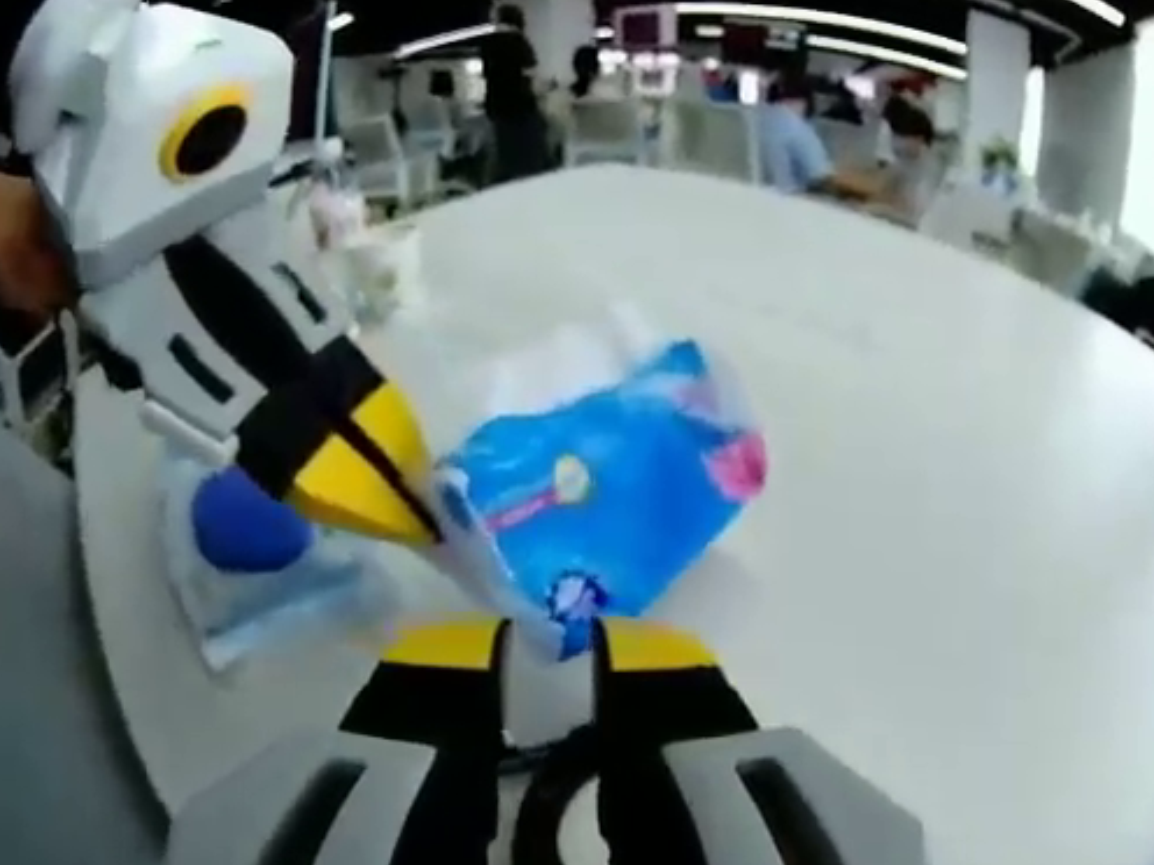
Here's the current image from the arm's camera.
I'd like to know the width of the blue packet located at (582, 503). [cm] Looks like 6.9 centimetres.
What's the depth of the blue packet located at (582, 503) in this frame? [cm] 15.2 centimetres.
